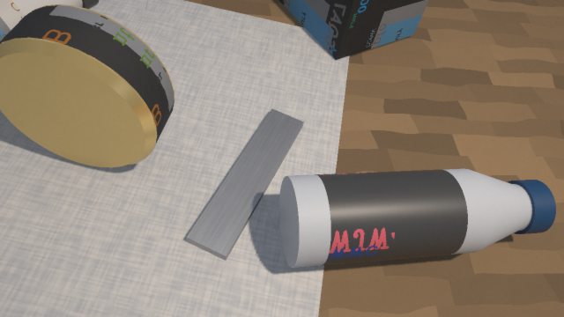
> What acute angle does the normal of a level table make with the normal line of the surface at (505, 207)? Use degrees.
34
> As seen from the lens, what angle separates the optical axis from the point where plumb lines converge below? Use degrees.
39
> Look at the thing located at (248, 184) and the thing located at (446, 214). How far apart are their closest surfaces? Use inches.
0.5
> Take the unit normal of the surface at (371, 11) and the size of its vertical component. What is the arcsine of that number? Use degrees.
0
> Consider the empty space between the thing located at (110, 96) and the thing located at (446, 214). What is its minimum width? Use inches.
2.6
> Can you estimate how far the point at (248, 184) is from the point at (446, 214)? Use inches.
4.2
